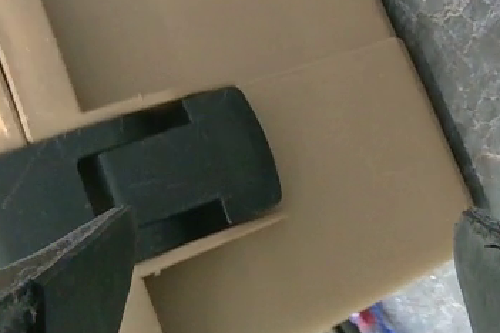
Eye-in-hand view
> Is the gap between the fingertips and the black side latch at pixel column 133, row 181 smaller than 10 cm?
Yes
